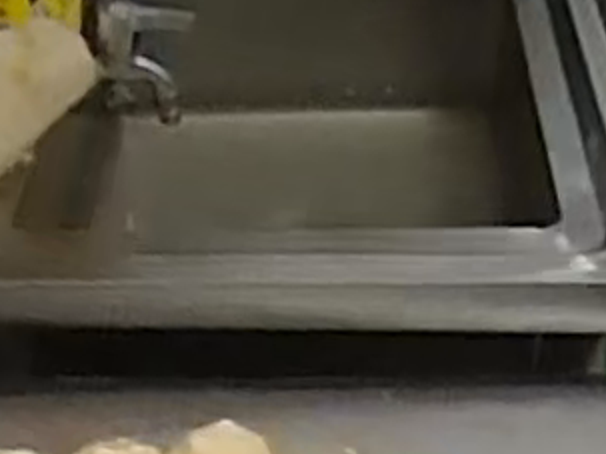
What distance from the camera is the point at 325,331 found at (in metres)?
0.935

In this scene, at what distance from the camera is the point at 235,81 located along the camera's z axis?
54.85 inches

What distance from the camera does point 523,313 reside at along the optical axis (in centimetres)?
90.6

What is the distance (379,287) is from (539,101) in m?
0.487

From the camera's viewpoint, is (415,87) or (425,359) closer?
(425,359)

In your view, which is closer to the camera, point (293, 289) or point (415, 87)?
point (293, 289)

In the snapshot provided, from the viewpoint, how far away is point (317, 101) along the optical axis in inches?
55.87

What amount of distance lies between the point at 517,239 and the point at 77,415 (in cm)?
34.1

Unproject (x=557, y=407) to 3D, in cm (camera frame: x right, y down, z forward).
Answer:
(17.6, 12.6, 93.1)

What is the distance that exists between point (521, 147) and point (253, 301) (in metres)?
0.549

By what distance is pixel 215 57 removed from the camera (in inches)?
53.78

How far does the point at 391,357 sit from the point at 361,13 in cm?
51.0

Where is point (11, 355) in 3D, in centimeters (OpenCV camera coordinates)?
(-23.2, 10.2, 102.5)

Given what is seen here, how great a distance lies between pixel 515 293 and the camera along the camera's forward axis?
897mm

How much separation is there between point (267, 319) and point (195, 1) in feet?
1.780

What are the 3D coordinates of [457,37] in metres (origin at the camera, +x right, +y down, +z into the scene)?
(0.154, -0.191, 1.333)

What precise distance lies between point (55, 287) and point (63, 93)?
13.7cm

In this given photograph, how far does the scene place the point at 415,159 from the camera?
1.351 m

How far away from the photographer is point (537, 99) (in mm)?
1317

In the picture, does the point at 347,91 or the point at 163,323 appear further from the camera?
the point at 347,91

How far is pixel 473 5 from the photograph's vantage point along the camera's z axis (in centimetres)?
131.1
